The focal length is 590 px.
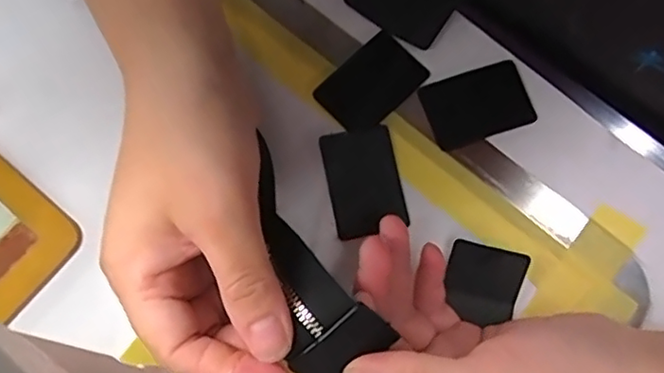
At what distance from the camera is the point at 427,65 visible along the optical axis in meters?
0.30

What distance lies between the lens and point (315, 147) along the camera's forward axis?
29.5 centimetres

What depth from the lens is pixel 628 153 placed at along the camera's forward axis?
29.6 centimetres

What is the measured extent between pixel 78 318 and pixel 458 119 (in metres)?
0.21

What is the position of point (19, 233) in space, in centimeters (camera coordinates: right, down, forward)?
(-14.9, 2.2, 28.3)

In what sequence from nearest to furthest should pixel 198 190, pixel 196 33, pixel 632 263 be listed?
pixel 198 190, pixel 196 33, pixel 632 263

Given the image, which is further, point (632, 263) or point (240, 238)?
point (632, 263)

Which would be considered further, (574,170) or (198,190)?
(574,170)

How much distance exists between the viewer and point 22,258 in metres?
0.28

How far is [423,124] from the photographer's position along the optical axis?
0.30 m

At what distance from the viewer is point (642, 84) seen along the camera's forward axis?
0.28m

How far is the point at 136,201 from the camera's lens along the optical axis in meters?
0.20

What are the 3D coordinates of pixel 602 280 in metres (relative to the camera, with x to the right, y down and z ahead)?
(0.128, 0.045, 0.282)

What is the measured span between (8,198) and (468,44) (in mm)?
240

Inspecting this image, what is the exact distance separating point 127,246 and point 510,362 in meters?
0.14

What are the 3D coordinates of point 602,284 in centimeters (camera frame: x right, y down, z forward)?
(12.8, 4.6, 28.1)

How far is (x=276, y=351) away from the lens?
0.20 metres

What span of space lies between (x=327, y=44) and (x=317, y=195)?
0.08 meters

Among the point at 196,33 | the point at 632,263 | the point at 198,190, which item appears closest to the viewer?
the point at 198,190

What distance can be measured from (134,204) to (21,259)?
0.361 ft

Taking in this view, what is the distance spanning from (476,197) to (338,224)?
68 mm

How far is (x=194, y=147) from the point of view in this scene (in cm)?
20.1

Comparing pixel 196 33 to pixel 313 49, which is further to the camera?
pixel 313 49
